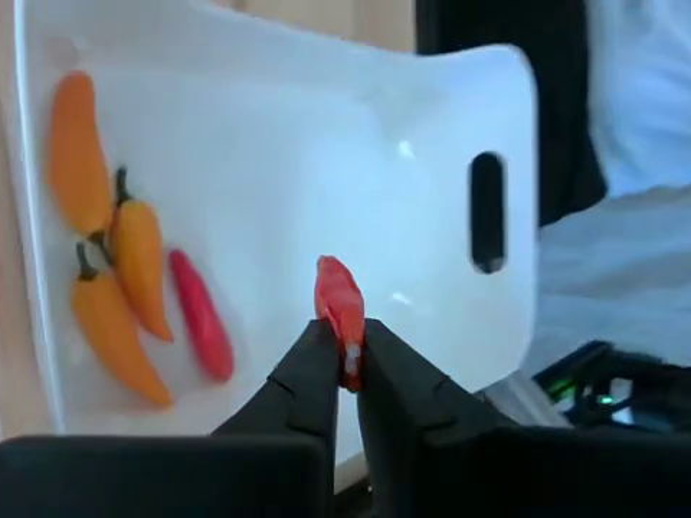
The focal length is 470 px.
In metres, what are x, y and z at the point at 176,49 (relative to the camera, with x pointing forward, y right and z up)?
(0.178, -0.066, 0.082)

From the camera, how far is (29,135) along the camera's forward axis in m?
0.14

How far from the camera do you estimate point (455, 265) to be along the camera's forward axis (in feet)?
0.79

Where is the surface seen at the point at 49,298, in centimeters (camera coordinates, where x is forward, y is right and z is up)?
(15.1, -10.1, -1.4)

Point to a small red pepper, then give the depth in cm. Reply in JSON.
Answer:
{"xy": [336, 294], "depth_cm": 11.5}

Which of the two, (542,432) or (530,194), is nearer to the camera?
(542,432)

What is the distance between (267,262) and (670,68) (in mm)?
455

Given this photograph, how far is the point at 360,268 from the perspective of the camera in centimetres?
25.0

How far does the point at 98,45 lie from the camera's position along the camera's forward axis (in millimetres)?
158

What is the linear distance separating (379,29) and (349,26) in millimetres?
23

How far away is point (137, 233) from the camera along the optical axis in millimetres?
162

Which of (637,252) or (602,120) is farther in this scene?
(637,252)

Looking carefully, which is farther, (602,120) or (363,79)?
(602,120)

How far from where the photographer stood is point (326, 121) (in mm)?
230

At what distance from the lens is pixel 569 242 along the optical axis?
1.76m

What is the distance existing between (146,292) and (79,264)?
0.03 metres

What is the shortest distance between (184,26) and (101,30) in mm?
33

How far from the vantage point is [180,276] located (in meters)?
0.18
